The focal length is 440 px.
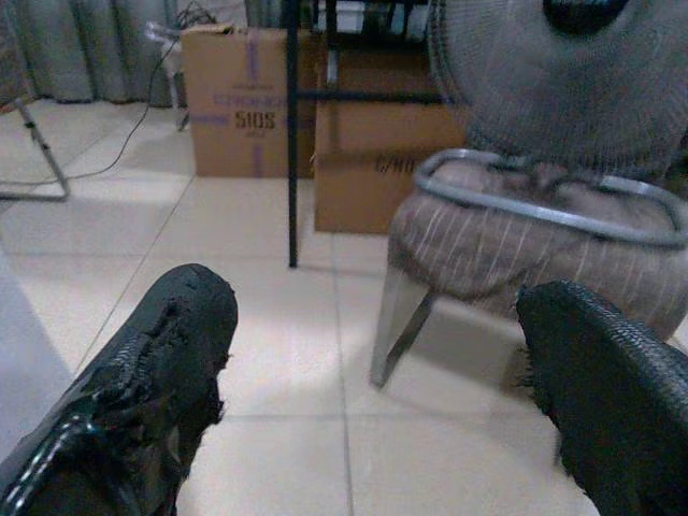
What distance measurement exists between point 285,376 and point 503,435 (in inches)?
16.87

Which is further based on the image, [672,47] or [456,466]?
[456,466]

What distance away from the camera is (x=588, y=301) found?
8.0 centimetres

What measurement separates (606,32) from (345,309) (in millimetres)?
746

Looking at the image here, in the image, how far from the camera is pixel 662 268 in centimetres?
54.5

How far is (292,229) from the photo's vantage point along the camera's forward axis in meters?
1.144

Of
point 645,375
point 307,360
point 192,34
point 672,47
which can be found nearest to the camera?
point 645,375

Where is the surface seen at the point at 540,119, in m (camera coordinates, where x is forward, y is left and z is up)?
(0.623, -0.280, 0.191)

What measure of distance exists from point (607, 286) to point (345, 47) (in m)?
0.753

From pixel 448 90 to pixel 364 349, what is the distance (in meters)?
0.551

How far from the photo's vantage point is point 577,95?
0.576 meters

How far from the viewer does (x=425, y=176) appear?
73.2 centimetres

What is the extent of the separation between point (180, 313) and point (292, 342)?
91.6 centimetres

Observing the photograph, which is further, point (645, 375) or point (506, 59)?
point (506, 59)

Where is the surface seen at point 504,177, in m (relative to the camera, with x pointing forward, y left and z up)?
(0.772, -0.284, 0.134)

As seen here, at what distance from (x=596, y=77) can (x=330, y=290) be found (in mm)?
748

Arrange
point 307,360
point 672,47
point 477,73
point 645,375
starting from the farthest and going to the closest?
point 307,360
point 477,73
point 672,47
point 645,375

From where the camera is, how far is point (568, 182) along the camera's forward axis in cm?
76.5

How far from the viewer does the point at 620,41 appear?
1.707 ft

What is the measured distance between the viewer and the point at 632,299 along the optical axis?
1.777 feet

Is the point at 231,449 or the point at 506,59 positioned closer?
the point at 506,59

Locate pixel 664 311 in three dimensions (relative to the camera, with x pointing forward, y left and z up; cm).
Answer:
(53.4, -39.3, -7.0)

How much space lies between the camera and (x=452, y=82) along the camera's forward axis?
0.694 metres
